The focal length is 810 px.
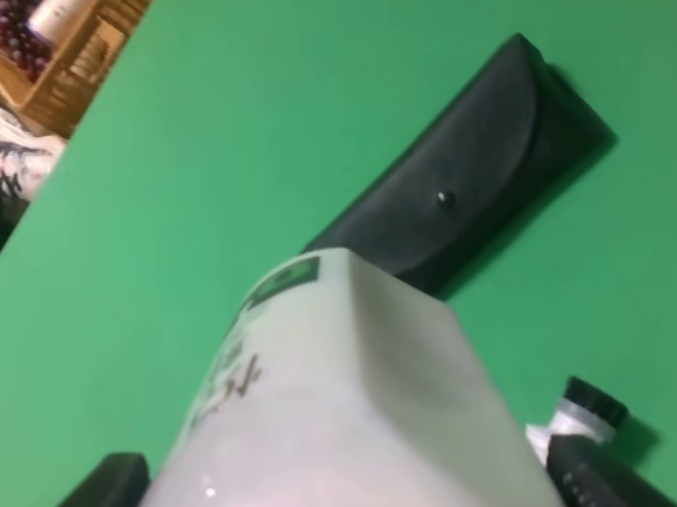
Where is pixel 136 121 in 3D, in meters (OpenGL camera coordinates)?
(-0.176, 0.115, -0.708)

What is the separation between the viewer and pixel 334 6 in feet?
1.960

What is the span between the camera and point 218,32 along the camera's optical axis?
2.232ft

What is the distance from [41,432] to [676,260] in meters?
0.470

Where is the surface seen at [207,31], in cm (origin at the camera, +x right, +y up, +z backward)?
(-11.1, 18.8, -69.2)

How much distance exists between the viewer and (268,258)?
1.772 ft

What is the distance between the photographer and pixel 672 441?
34.2 centimetres

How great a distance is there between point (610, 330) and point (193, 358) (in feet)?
0.930

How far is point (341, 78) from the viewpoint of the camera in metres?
0.562

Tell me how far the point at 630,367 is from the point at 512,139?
12.7 centimetres

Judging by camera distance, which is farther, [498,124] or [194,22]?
[194,22]

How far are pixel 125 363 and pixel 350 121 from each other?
23.9cm

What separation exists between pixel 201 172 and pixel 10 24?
1870 millimetres

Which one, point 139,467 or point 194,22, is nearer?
point 139,467

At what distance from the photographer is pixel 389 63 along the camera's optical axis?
53.7 cm

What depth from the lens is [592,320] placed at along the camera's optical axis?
15.01 inches

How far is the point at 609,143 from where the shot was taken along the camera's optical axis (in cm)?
40.9

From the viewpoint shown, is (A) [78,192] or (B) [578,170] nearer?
(B) [578,170]

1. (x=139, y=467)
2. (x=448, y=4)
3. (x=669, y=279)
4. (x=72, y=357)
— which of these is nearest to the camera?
(x=139, y=467)

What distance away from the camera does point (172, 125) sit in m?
0.670

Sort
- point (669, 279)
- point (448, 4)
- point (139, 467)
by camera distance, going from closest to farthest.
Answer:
point (139, 467) < point (669, 279) < point (448, 4)

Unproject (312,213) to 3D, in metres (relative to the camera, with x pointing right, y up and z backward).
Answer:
(-0.017, 0.027, -0.531)

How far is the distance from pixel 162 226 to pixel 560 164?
328mm
